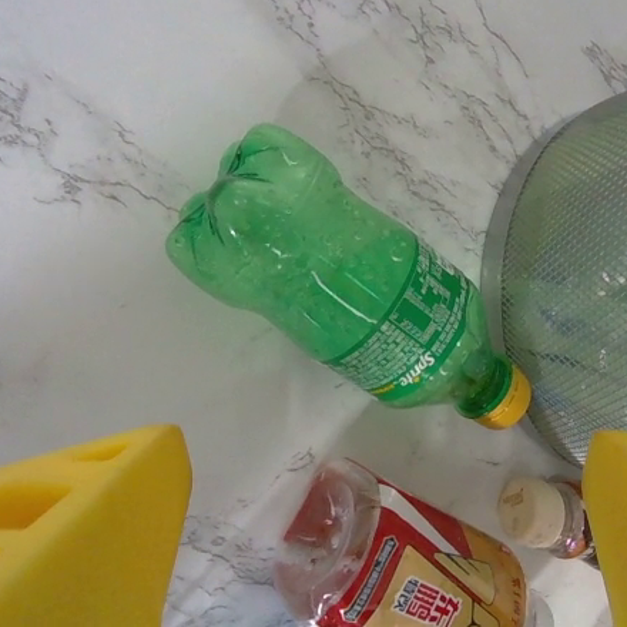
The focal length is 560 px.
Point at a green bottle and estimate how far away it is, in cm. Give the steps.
Pixel: (341, 285)
Endpoints: (318, 359), (411, 231)
Size in pixels = √((411 - 318)² + (359 - 231)²) = 158 px
Real size ≈ 5.7 cm
Distance from the camera = focal length × real size / size in pixels = 560 × 5.7 / 158 = 20.2 cm
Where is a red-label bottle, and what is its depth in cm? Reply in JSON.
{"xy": [403, 569], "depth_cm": 19.7}
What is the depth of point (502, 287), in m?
0.268
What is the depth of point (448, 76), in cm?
27.3
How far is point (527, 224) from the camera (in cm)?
26.1
